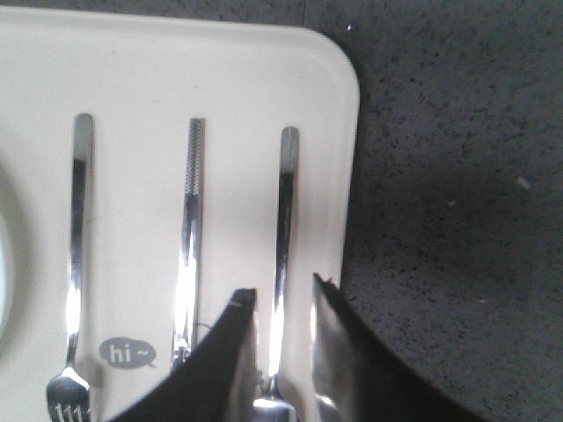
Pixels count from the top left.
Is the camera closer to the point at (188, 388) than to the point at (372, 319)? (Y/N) Y.
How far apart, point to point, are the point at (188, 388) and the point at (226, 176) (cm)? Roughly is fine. Approx. 17 cm.
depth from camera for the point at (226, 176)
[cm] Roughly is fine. Approx. 24 cm.
